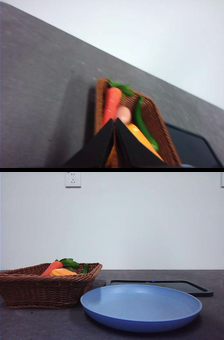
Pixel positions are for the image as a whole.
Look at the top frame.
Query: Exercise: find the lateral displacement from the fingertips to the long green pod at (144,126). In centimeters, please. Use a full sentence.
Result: In the left-right direction, the long green pod at (144,126) is displaced from the claw by 7.4 centimeters to the right.
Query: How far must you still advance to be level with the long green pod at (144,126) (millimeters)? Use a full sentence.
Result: The approach-axis offset between the TCP and the long green pod at (144,126) is 234 millimeters.
